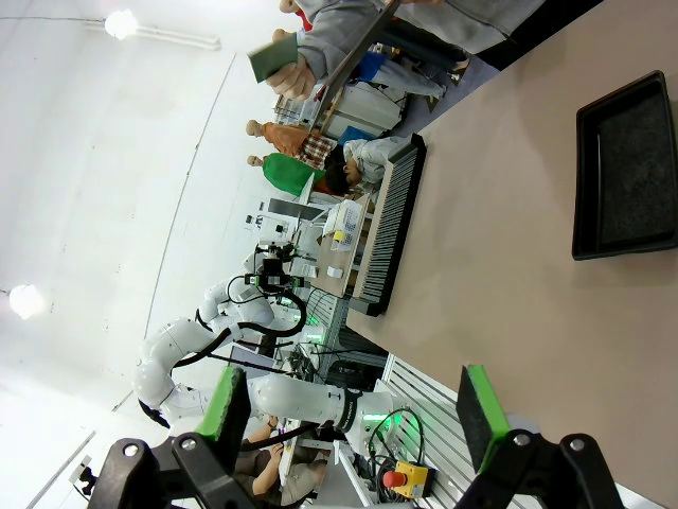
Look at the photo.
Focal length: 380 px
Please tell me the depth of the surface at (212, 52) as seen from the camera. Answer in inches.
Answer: 208.7
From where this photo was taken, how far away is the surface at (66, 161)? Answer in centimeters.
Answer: 453.6
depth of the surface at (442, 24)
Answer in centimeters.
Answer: 68.5
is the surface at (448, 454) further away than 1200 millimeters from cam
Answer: no
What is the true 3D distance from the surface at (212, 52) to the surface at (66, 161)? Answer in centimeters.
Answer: 289.6
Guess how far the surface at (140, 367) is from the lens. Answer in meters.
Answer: 0.896
